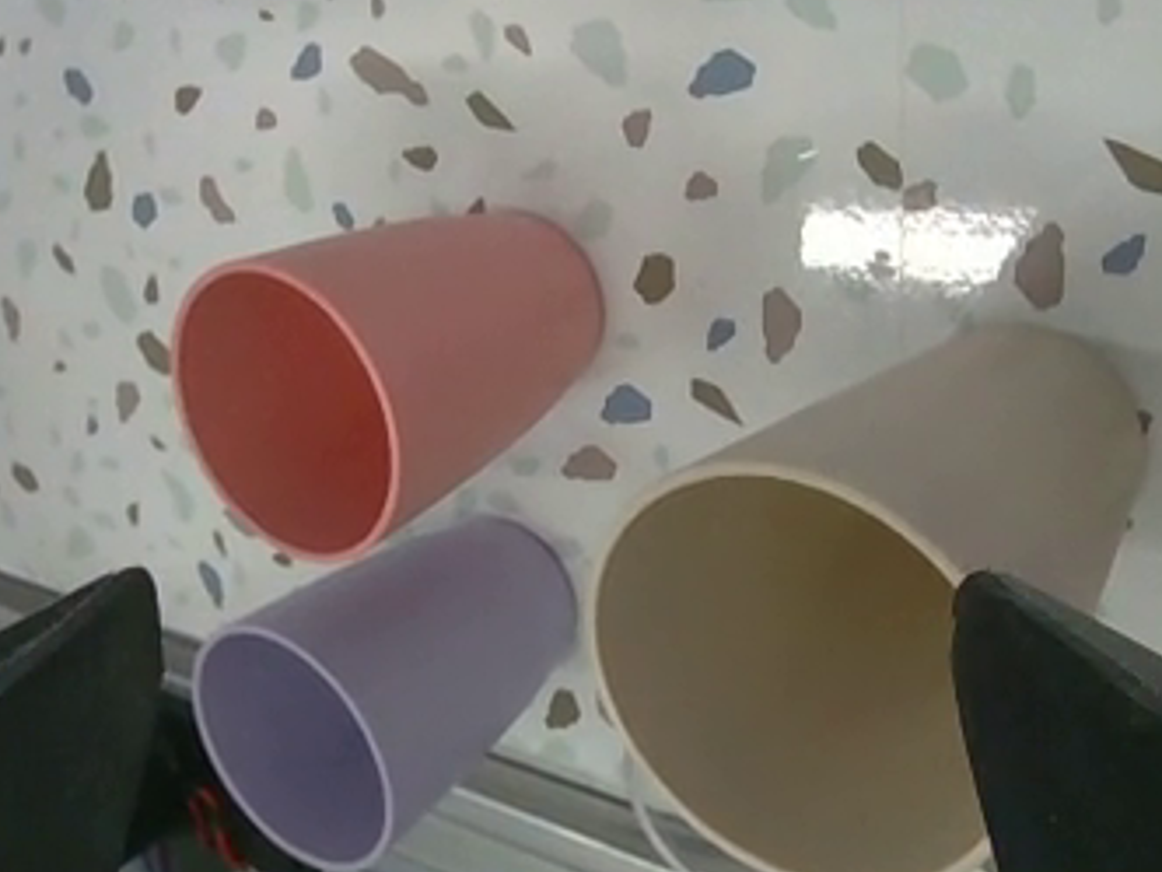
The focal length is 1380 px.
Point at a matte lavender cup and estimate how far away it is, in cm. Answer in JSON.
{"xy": [365, 691], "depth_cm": 36.4}
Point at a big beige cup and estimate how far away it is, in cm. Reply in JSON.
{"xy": [768, 628], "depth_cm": 29.2}
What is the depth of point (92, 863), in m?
0.128
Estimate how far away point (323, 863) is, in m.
0.393
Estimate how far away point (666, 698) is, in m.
0.275
